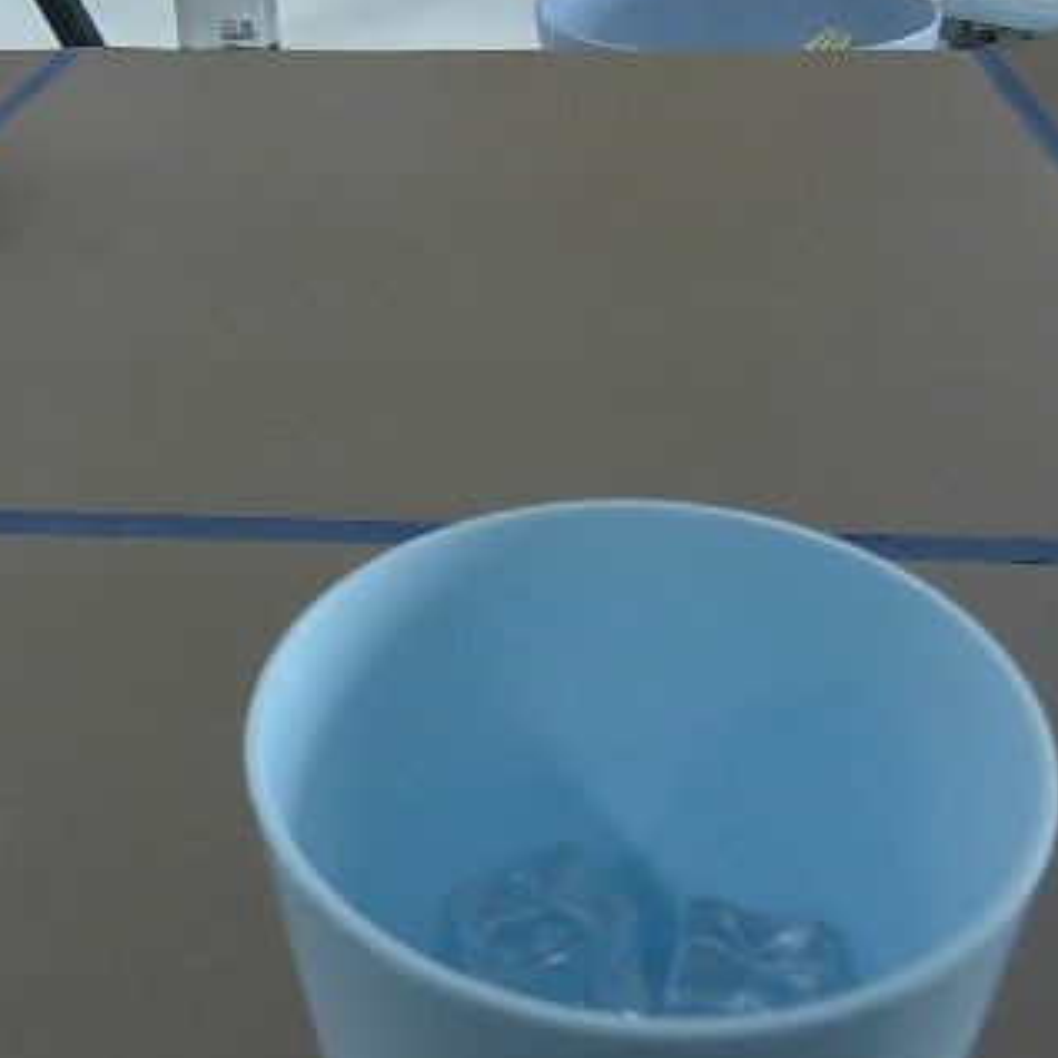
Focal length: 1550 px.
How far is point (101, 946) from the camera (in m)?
0.243
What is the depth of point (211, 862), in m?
0.257
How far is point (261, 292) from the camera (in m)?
0.464
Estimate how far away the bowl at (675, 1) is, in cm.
76.5
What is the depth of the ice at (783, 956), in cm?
18.1
